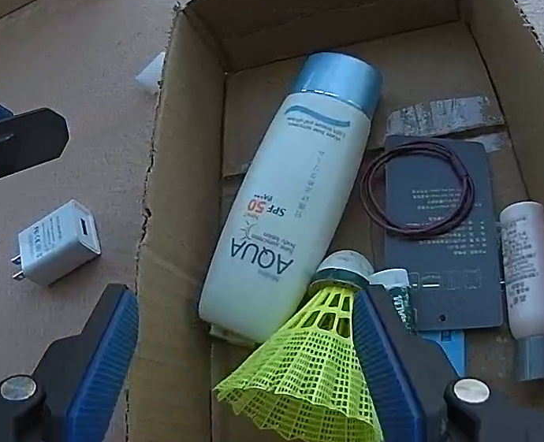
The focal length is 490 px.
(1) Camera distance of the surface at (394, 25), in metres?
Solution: 0.263 metres, roughly.
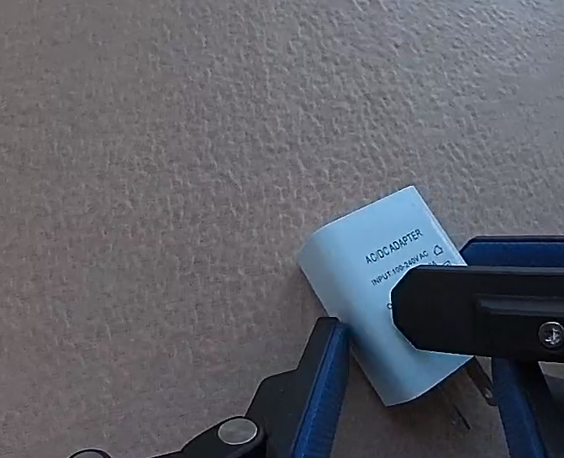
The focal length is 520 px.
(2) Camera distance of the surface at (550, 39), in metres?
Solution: 0.199 metres, roughly.
